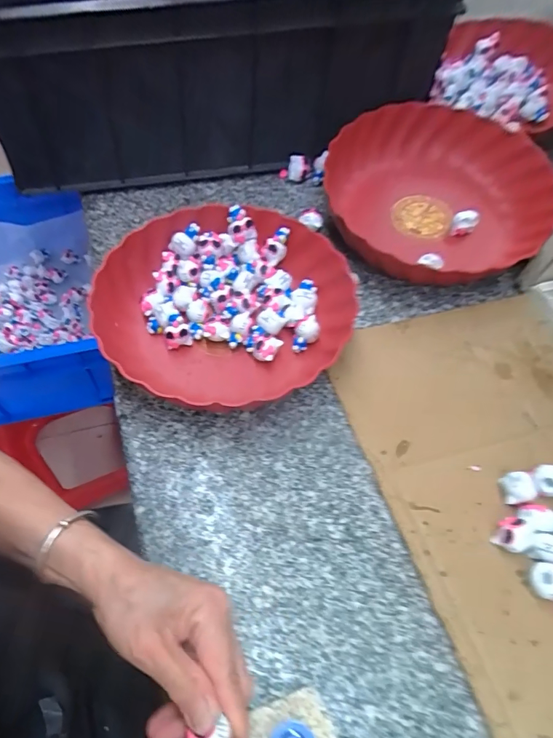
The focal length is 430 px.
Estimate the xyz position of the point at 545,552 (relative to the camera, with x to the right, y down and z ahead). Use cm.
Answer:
(19.8, 14.1, 32.9)

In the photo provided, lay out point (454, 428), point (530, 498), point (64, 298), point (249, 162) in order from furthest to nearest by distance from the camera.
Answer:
point (64, 298) → point (249, 162) → point (454, 428) → point (530, 498)

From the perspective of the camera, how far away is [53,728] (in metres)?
0.223

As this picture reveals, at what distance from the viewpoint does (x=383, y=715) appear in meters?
0.266

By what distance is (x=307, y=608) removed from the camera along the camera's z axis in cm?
30.3

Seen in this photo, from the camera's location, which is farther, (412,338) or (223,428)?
(412,338)

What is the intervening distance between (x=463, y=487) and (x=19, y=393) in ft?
1.892

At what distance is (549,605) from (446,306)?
0.972 ft

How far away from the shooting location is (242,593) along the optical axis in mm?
304

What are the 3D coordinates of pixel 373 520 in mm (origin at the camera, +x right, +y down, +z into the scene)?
(79, 130, 353)

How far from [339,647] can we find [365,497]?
12.3cm

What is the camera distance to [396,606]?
31.3cm

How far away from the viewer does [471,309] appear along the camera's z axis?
1.649 ft

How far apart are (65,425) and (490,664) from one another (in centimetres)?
114.3

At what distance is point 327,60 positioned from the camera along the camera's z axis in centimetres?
52.4

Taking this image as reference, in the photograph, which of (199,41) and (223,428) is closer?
(223,428)

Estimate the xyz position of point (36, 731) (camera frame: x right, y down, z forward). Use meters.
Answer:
(-0.153, 0.233, 0.215)

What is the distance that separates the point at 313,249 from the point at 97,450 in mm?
955

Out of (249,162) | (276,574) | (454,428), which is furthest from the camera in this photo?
(249,162)

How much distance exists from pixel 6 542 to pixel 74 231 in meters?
0.714

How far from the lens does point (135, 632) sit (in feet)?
0.663

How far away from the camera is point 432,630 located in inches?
12.02

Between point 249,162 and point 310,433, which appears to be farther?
point 249,162
